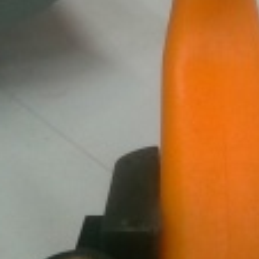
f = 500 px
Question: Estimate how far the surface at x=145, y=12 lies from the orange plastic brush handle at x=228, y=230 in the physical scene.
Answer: 35.0 centimetres

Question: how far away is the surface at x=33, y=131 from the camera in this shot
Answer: 32.8 centimetres

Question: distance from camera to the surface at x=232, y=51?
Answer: 9.9 centimetres

